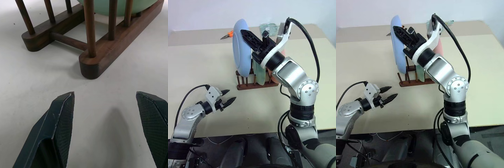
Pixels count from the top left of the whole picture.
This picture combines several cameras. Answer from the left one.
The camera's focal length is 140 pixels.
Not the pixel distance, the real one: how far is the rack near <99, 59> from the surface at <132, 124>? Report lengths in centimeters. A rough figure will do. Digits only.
6
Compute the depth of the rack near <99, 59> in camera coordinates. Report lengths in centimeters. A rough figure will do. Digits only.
13
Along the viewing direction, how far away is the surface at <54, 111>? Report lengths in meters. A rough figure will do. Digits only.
0.07
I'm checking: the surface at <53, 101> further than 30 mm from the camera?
Yes.
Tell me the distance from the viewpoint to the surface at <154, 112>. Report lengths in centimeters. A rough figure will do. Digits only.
7
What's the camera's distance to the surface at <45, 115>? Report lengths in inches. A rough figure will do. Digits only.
3
